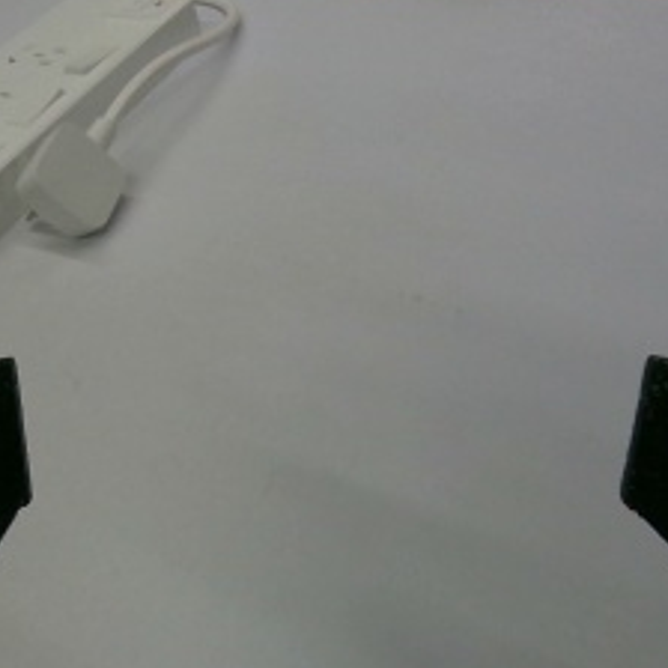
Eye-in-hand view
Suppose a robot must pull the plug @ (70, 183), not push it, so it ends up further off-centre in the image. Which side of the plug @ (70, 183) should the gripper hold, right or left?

left

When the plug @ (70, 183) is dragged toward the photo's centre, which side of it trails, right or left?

left

